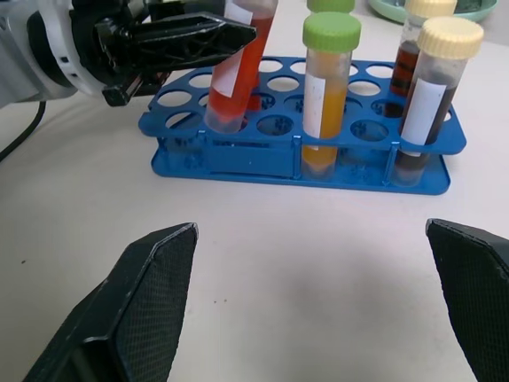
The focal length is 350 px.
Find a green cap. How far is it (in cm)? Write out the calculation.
Position in the image: (330, 31)
Endpoints: (303, 29), (360, 35)
Size in pixels = sqrt((360 - 303)**2 + (35 - 29)**2) = 57 px
Physical size ~ 3.3 cm
Depth = focal length * physical size / size in pixels = 350 * 3.3 / 57 = 20.3 cm
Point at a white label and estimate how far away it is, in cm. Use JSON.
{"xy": [314, 97], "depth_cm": 22.4}
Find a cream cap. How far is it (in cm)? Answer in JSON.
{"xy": [448, 37], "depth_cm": 19.4}
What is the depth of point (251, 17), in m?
0.202
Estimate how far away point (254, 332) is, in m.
0.196
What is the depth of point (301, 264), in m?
0.228
